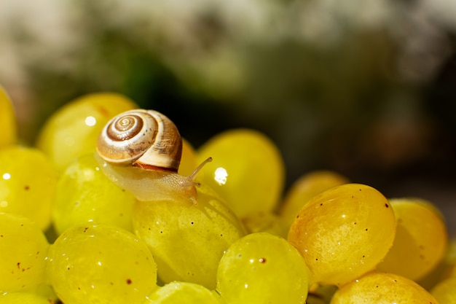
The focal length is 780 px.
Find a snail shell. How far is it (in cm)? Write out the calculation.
Pixel: (141, 141)
Edges: (99, 136), (181, 145)
Span in pixels = sqrt((181 - 99)**2 + (145 - 136)**2) = 82 px
Real span ~ 1.4 cm
Depth = focal length * real span / span in pixels = 780 * 1.4 / 82 = 13.3 cm
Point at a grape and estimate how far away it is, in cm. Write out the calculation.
Pixel: (188, 235)
Edges: (134, 225), (242, 235)
Span in pixels = sqrt((242 - 134)**2 + (235 - 225)**2) = 108 px
Real span ~ 1.8 cm
Depth = focal length * real span / span in pixels = 780 * 1.8 / 108 = 13.0 cm
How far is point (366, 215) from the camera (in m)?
0.124
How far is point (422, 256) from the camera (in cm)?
13.8
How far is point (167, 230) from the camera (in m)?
0.126
